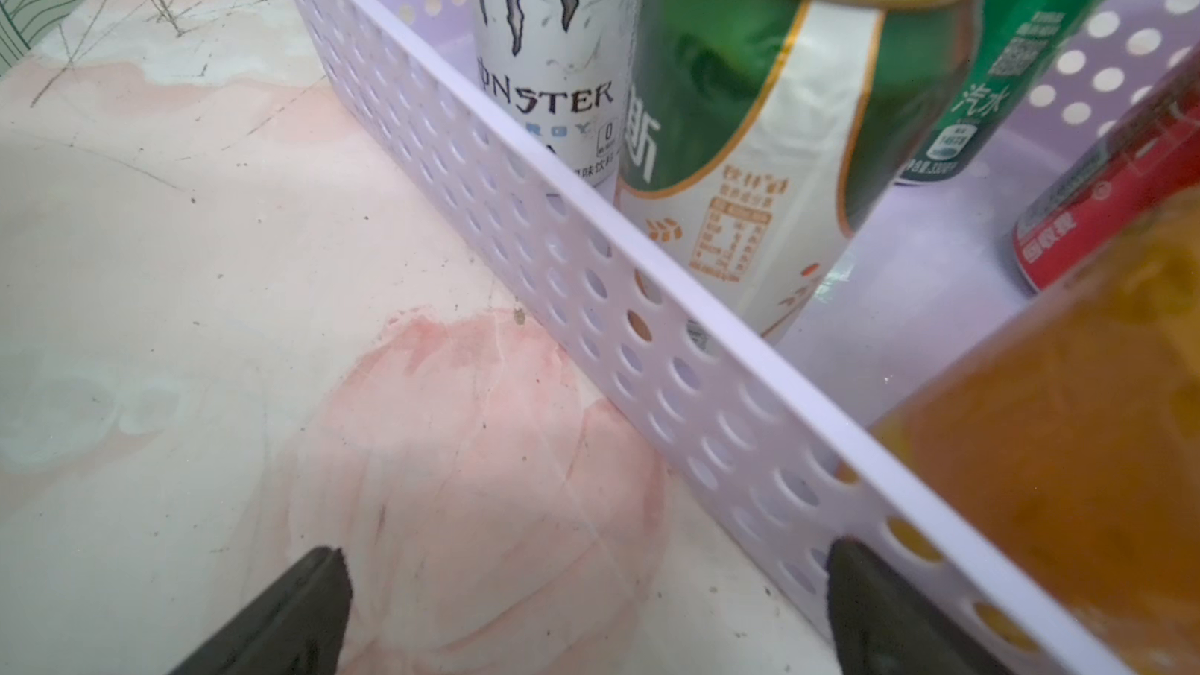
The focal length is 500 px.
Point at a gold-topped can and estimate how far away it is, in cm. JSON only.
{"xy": [812, 4], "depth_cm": 8.2}
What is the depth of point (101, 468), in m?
0.143
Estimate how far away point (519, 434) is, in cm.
15.4
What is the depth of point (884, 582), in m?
0.081
